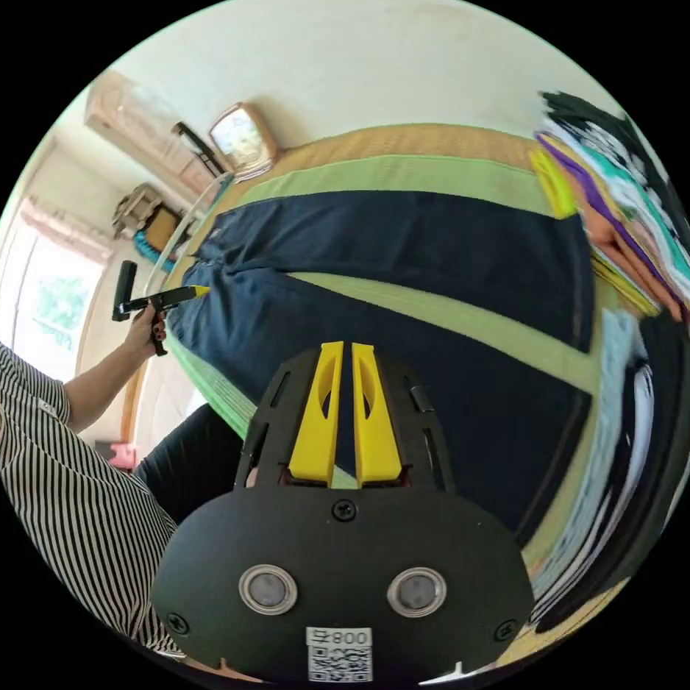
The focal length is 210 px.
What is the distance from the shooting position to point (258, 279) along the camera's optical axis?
53.4cm

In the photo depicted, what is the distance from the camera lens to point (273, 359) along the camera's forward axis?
0.441 m

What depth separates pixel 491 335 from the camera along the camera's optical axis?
0.972ft

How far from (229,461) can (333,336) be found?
1.358 ft

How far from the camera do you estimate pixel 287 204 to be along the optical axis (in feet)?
1.887

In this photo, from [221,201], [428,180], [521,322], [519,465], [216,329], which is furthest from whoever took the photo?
[221,201]

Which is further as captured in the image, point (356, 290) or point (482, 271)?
point (356, 290)

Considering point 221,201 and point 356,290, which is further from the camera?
point 221,201

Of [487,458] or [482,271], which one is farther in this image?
[482,271]

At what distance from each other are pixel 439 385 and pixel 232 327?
0.534m

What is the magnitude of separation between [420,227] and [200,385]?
0.736 metres

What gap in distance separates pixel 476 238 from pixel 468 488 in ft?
1.488

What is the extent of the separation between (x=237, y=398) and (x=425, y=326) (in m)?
0.457

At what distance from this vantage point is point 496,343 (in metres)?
0.288

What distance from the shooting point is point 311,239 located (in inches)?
19.47

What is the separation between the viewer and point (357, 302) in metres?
0.407

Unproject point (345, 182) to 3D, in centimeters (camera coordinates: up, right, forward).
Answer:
(46.5, -0.1, 49.4)

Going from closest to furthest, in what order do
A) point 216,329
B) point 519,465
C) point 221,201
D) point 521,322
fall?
point 519,465 < point 521,322 < point 216,329 < point 221,201

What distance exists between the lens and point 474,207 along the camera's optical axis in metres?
0.362

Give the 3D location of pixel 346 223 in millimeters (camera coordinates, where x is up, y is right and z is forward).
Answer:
(297, 2, 464)

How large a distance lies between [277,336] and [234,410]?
22.0 centimetres

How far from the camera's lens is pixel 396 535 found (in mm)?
38

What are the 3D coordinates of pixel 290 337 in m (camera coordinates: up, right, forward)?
(0.017, -0.117, 0.439)
